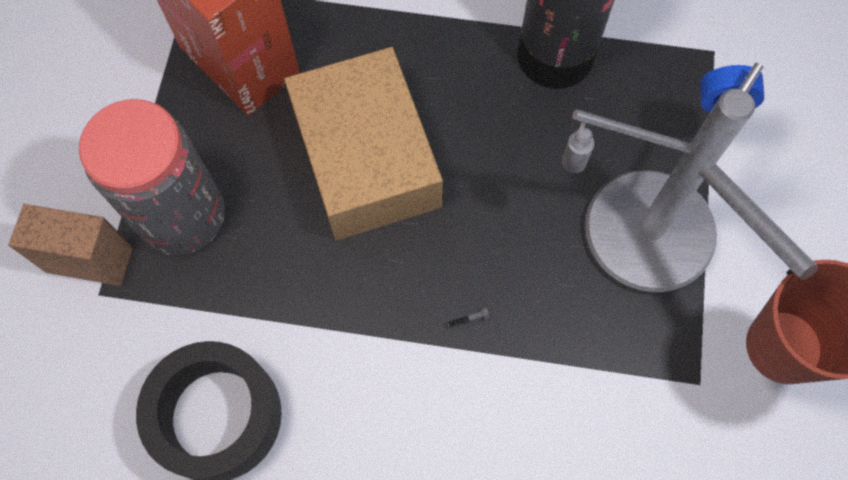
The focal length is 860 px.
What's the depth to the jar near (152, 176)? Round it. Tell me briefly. The depth is 64 centimeters.
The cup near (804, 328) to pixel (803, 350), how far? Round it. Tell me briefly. The distance is about 2 centimeters.
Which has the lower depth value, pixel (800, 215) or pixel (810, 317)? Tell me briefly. Pixel (810, 317) is the nearer one.
